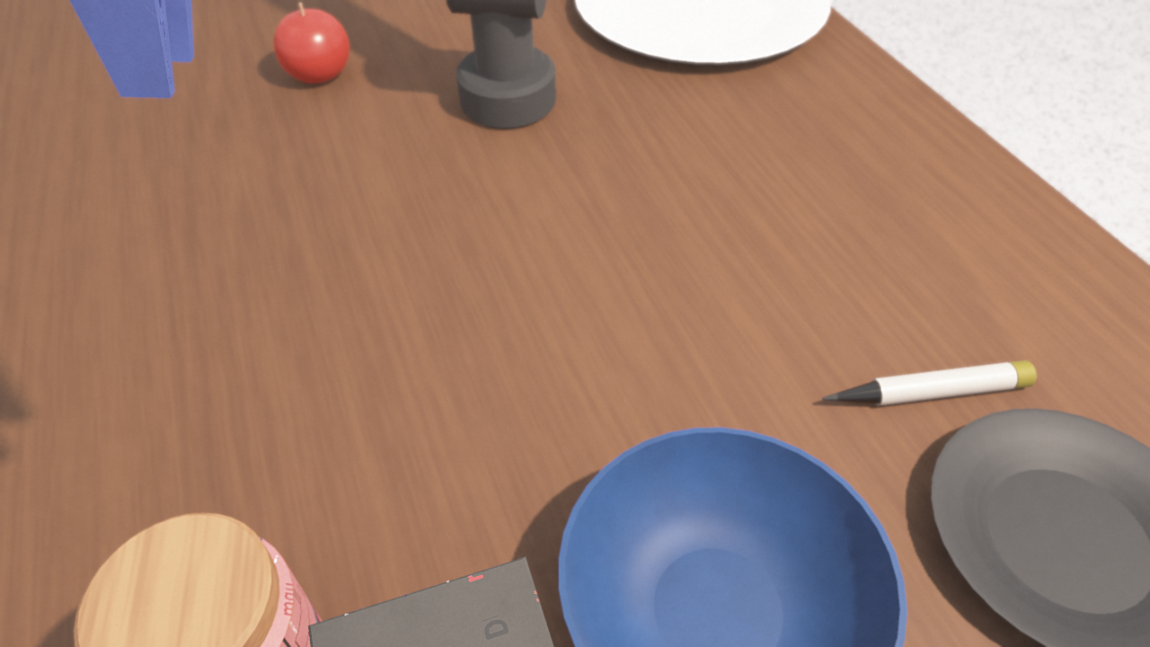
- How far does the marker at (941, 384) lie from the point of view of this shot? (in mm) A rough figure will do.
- Approx. 470 millimeters
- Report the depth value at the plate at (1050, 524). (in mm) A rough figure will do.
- Approx. 423 millimeters
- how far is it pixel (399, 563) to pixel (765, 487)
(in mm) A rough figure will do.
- Approx. 190 millimeters
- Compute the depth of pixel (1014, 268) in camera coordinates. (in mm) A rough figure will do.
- Approx. 551 millimeters
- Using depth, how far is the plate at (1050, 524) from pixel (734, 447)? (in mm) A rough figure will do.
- Approx. 170 millimeters
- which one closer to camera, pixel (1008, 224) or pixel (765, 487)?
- Pixel (765, 487)
